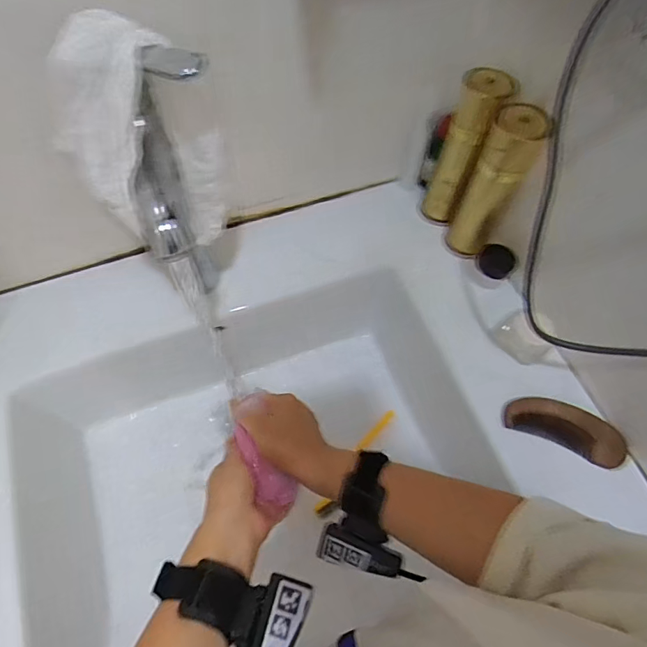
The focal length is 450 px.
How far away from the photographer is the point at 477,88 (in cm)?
46.1

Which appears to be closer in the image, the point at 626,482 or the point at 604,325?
the point at 626,482

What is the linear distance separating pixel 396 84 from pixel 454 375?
1.116ft

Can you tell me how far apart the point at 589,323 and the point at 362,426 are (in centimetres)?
31.7

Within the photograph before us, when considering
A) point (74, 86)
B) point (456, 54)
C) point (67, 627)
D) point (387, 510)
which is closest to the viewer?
point (74, 86)

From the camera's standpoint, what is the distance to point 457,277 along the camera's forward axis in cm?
55.5

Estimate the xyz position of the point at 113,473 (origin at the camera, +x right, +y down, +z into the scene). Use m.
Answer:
(-0.261, 0.186, 0.555)

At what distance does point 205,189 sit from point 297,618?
330 mm

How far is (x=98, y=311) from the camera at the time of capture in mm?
554

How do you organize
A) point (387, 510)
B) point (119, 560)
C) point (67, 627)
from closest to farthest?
point (387, 510), point (67, 627), point (119, 560)

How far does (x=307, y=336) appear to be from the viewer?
0.61 metres

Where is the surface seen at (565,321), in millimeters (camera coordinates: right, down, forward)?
(306, -3, 565)

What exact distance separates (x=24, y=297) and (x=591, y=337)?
0.67 meters

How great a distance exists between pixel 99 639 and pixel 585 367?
1.969 feet

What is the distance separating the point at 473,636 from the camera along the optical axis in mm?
227

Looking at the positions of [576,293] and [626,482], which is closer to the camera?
[626,482]

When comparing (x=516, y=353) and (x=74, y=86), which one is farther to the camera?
(x=516, y=353)

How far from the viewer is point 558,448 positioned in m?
0.46

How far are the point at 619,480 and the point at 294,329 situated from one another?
1.308 ft

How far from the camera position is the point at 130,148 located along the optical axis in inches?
11.72

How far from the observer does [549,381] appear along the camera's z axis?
490 mm

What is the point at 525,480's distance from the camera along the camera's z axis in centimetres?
45.4

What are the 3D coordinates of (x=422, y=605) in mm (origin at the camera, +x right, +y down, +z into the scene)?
(59, 168, 266)
